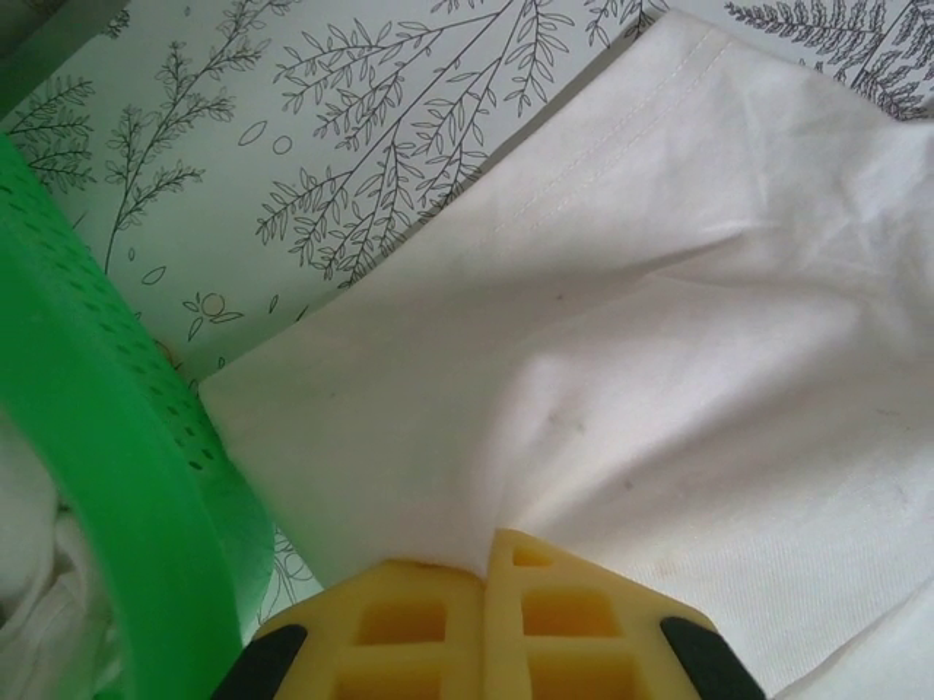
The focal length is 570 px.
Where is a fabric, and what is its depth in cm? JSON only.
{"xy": [647, 356], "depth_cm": 15.4}
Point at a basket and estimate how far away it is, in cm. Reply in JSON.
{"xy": [177, 528], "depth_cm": 7.9}
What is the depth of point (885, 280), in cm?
15.9
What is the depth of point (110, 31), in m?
0.193
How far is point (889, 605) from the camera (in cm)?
14.9
